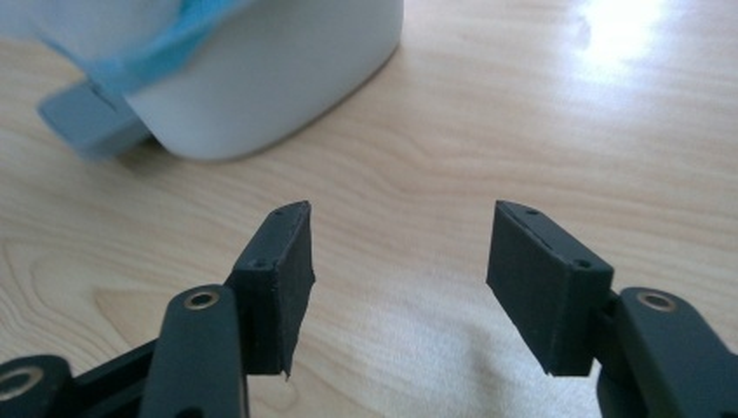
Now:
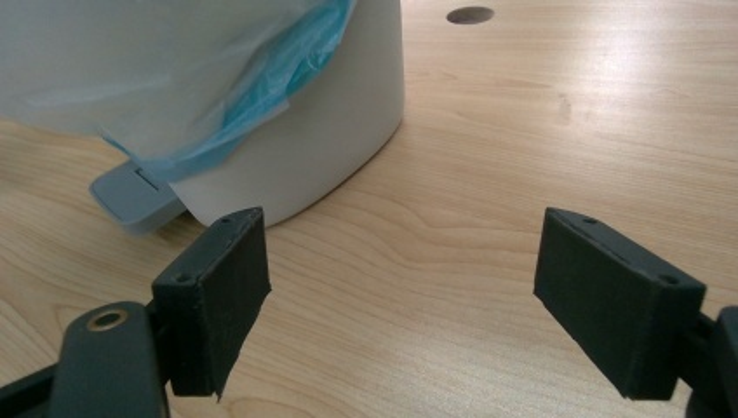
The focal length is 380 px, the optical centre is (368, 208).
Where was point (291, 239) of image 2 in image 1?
[271, 169]
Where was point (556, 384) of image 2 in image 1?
hidden
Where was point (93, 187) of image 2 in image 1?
[42, 108]
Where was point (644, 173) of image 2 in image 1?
[674, 101]
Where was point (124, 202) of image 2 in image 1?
[76, 123]
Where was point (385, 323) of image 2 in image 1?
[375, 258]
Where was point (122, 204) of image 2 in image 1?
[74, 125]
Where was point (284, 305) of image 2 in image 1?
hidden
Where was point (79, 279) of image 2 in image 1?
[31, 211]
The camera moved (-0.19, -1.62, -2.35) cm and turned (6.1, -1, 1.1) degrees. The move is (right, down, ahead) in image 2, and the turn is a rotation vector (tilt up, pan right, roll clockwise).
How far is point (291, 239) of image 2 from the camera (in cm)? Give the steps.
In image 1: (271, 169)
Lens distortion: small
Without the rotation = (271, 169) rotated by (-6.1, 1, -1.1) degrees = (278, 211)
Disparity in y = 211 − 239 = -28 px
Pixels from centre = 211 − 208 = 3 px
Depth = (focal length × move down − pixels from centre × move ahead) / disparity = (380 × (-1.62) − 3 × (-2.35)) / (-28) = (-615.6 − (-7.05)) / (-28) = -608.55 / (-28) = 21.7 cm
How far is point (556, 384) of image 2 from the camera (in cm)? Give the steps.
In image 1: hidden, so can't triangulate
Estimated depth ≈ 14.4 cm
